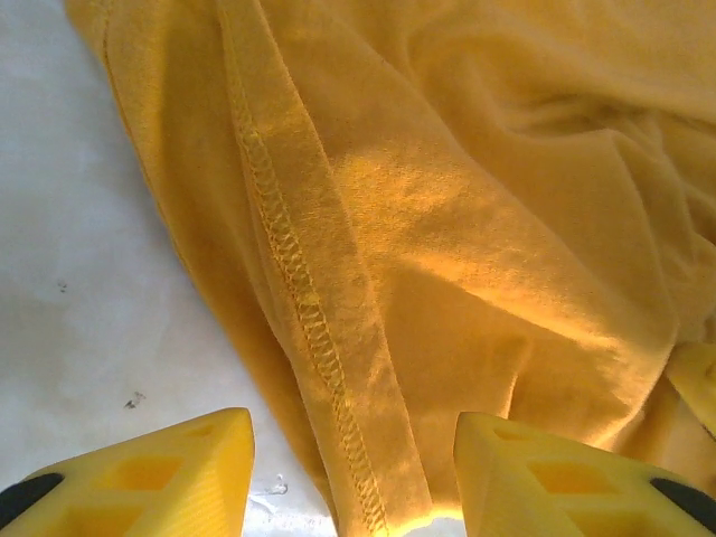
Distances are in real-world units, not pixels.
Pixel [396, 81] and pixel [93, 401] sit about 0.129 meters from each other.
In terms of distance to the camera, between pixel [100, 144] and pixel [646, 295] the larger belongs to pixel [646, 295].
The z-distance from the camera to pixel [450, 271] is 0.136 meters.
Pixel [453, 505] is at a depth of 0.137 meters.
